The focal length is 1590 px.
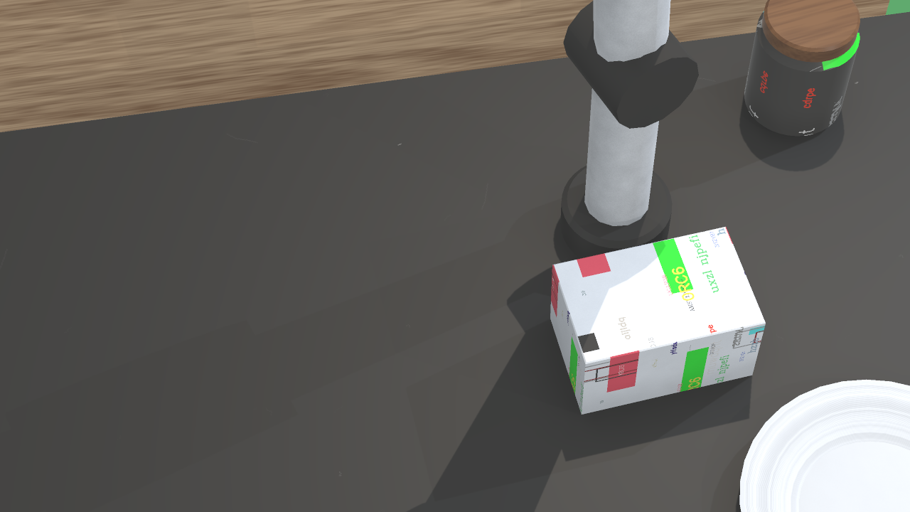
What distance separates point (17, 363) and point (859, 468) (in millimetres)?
586

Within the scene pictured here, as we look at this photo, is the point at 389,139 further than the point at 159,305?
Yes

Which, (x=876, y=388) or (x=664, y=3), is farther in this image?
(x=876, y=388)

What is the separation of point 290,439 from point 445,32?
0.462 m

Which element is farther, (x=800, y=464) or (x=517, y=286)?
(x=517, y=286)

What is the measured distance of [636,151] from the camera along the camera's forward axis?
1.063m

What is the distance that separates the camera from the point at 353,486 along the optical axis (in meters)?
1.065

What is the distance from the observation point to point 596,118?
105.0 centimetres

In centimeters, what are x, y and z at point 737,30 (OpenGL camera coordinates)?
(25.9, 20.7, -145.7)

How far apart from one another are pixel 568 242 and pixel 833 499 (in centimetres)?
26.3

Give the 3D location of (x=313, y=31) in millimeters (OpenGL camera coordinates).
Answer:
(-122, 194, -1375)

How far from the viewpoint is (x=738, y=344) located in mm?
1060

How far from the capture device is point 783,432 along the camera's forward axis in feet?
3.486

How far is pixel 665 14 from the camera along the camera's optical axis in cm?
96.3

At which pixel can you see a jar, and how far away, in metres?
(801, 64), 1.148 metres

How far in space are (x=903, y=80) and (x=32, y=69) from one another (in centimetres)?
72.3

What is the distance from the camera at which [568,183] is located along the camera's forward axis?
45.61 inches

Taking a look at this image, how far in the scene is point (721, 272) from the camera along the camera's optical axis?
3.500 ft
